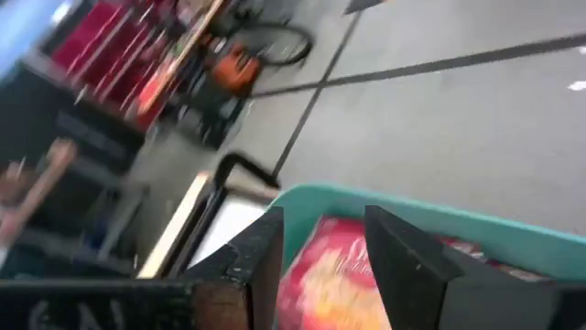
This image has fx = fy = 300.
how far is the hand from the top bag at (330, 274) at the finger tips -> The top bag at (330, 274) is 0.149 meters away.
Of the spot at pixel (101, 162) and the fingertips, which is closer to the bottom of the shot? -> The fingertips are nearer the bottom of the shot than the spot at pixel (101, 162).
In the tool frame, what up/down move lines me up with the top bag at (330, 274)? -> Move the gripper 0.111 meters down.
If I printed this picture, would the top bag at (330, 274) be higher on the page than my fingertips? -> No.
